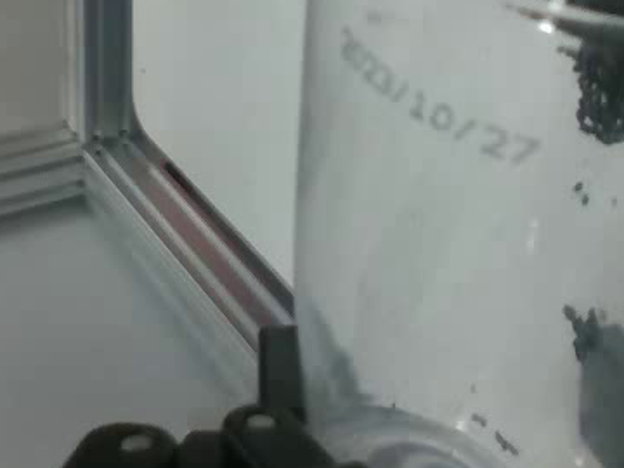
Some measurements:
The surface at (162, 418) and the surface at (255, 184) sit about 25.2 centimeters from each other.
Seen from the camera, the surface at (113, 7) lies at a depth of 99.4 centimeters.
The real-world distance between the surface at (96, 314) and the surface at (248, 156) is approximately 32.1 centimeters.
